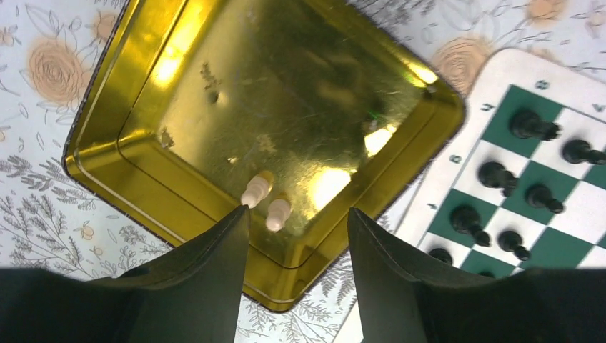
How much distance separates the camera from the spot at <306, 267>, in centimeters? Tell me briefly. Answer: The spot at <306, 267> appears at a camera distance of 21.6 cm.
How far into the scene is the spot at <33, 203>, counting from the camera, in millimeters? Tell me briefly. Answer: The distance from the camera to the spot at <33, 203> is 257 mm.
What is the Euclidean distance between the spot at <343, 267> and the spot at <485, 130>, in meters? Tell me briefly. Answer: The spot at <485, 130> lies at a distance from the spot at <343, 267> of about 0.142 m.
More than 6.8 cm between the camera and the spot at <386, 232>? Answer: yes
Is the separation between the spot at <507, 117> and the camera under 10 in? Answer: yes
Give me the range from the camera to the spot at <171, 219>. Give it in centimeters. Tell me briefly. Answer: The estimated depth of the spot at <171, 219> from the camera is 19.8 cm.
